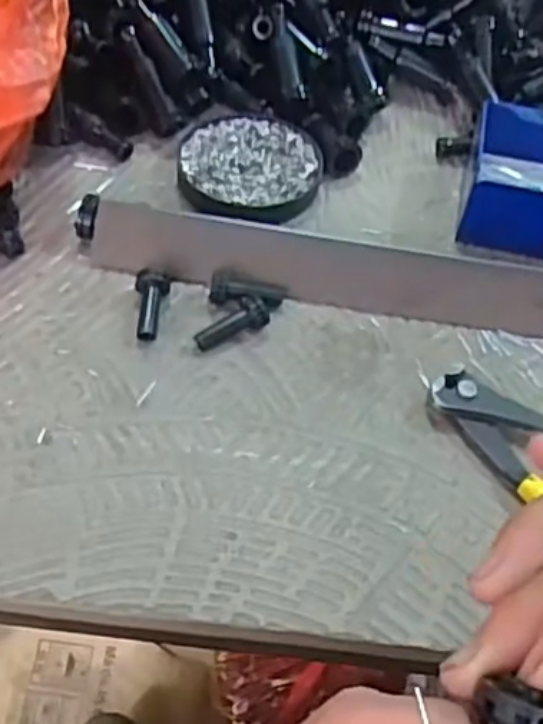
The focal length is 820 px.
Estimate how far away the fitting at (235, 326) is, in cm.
41.2
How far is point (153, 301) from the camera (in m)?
0.410
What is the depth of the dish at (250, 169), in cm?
48.5
